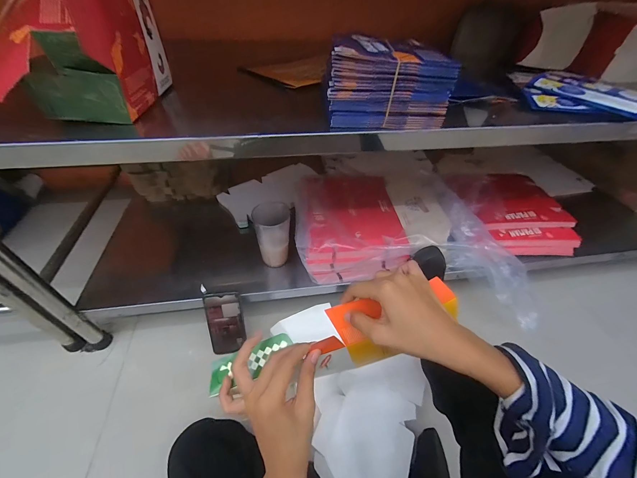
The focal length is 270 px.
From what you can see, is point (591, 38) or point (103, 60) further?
point (591, 38)

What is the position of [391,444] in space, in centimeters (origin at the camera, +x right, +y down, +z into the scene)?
(13.6, 37.8, 50.0)

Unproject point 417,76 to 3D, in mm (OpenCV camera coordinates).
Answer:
(129, -212, 352)

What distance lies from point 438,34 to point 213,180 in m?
0.793

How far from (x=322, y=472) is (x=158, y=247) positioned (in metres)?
0.613

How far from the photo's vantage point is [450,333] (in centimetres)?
23.8

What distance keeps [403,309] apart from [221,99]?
1.842ft

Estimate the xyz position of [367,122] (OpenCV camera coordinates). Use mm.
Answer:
(69, -164, 380)

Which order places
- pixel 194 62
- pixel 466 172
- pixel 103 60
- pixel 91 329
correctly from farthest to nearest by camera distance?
pixel 466 172, pixel 91 329, pixel 194 62, pixel 103 60

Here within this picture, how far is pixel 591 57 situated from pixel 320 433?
3.032 feet

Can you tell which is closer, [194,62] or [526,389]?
[526,389]

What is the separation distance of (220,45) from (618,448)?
753mm

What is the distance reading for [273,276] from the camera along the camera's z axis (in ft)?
2.444

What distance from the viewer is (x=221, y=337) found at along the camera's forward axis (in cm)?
62.0

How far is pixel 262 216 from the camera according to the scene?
0.591 meters

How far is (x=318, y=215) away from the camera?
67.3 cm

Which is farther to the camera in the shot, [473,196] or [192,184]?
[473,196]

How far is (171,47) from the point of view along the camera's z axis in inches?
19.49

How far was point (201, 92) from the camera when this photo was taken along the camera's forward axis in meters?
0.549

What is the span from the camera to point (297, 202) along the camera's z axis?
29.55 inches

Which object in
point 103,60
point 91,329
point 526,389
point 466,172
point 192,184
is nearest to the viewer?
point 526,389

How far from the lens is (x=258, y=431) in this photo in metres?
0.245

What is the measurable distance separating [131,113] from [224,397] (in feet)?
1.225
